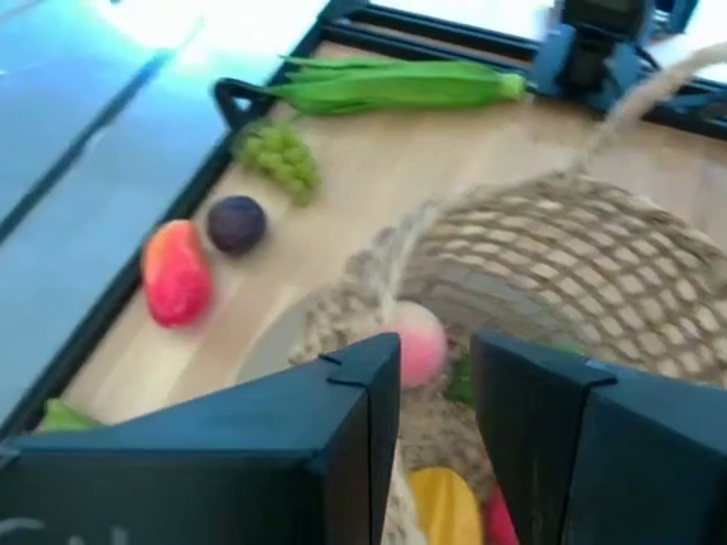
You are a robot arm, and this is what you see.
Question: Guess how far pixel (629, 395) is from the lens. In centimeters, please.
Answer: Roughly 5.6 centimeters from the viewpoint.

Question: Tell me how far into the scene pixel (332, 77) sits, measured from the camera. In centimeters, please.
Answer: Maybe 62.7 centimeters.

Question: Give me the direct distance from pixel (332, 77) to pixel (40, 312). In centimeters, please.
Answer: Somewhere around 133.6 centimeters.

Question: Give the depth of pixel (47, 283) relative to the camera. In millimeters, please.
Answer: The depth is 1559 millimeters.

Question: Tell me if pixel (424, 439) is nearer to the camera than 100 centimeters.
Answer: Yes

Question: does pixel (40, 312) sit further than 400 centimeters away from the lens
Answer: No

